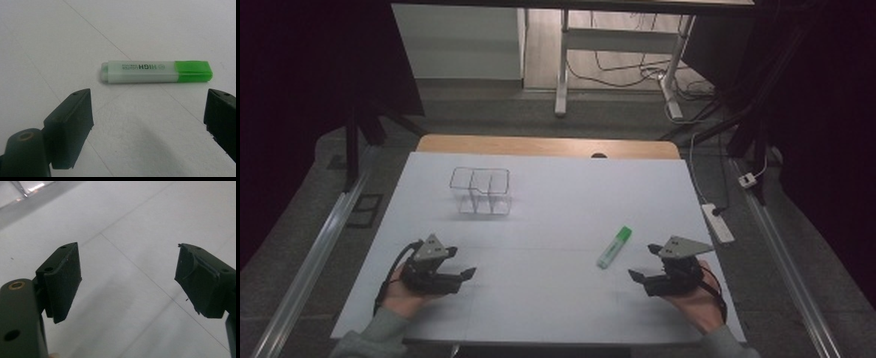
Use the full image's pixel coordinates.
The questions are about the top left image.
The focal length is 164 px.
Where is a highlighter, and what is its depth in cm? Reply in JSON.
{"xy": [157, 71], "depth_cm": 17.3}
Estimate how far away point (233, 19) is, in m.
0.259
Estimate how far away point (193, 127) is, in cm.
15.8
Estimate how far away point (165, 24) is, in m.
0.242
